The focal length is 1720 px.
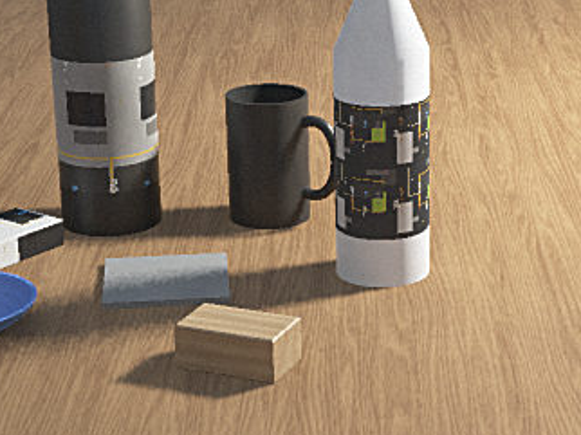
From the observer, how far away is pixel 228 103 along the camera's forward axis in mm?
1496

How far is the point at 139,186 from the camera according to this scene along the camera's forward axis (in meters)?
1.501

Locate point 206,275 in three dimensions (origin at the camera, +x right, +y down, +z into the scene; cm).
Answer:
(-6.8, 4.7, 139.5)

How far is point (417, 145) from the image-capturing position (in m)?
1.347

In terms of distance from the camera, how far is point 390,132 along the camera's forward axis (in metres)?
1.332

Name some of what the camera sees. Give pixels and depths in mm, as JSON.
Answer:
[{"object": "mug", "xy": [271, 156], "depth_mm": 1490}, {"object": "tile", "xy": [165, 280], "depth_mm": 1386}]

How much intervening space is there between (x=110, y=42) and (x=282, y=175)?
0.187 m

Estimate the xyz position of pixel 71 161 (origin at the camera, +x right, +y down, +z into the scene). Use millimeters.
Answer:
(-189, -48, 1492)

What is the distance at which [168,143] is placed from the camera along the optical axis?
176.7 cm

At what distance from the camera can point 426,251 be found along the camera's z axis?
4.559 feet

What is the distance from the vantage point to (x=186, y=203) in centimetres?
158.5

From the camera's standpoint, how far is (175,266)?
1416 mm
